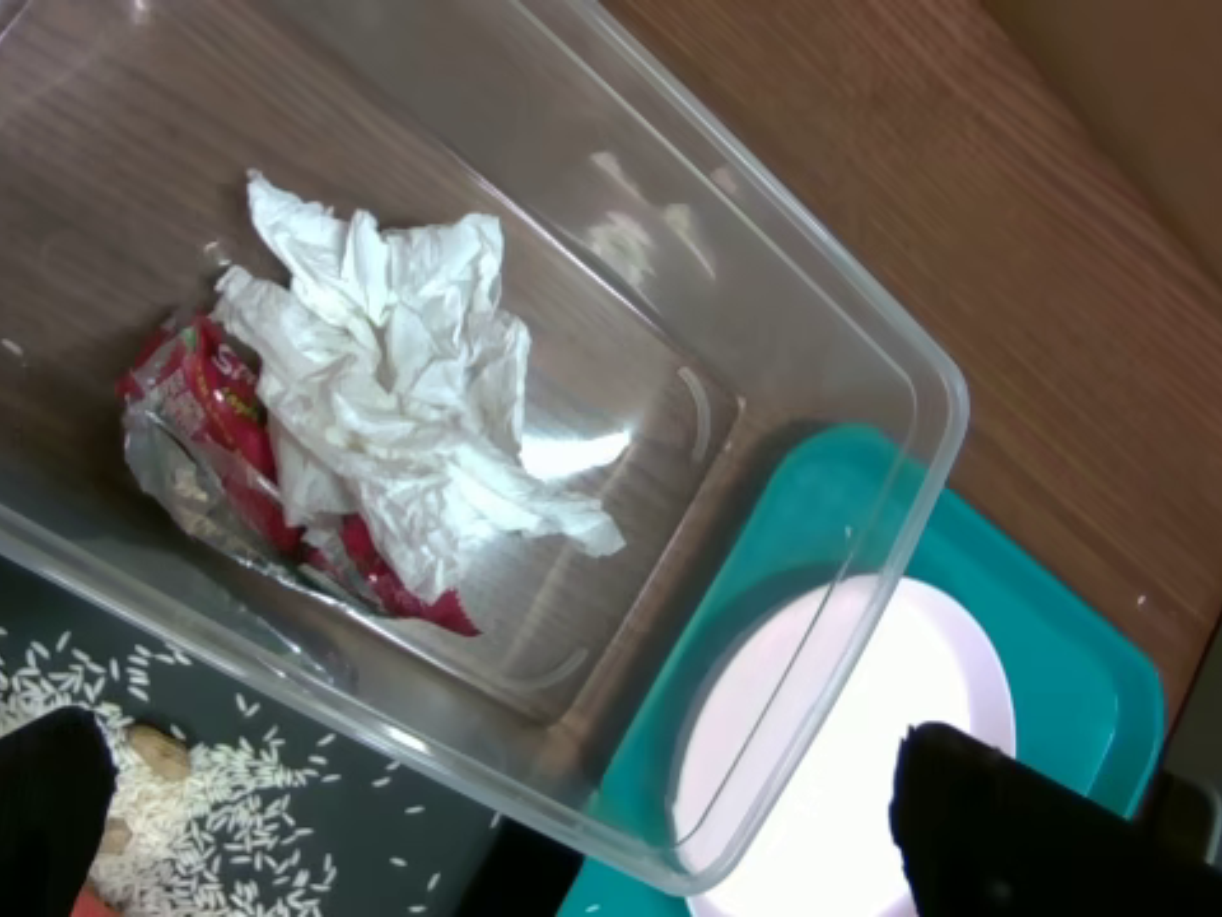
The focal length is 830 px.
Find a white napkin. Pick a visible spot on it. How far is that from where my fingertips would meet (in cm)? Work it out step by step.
Where the fingertips would meet: pixel (494, 756), depth ~ 9.5 cm
White napkin: pixel (390, 347), depth ~ 26.7 cm
Ahead = object depth - fingertip depth = 26.7 - 9.5 = 17.2 cm
Right of the fingertips ~ -3.5 cm
Down from the fingertips ~ -7.1 cm
Straight-line distance = sqrt(ahead**2 + right**2 + down**2) = sqrt(17.2**2 + (-3.5)**2 + (-7.1)**2) = 18.9 cm
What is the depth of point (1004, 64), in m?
0.41
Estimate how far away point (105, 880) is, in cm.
27.3
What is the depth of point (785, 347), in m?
0.32
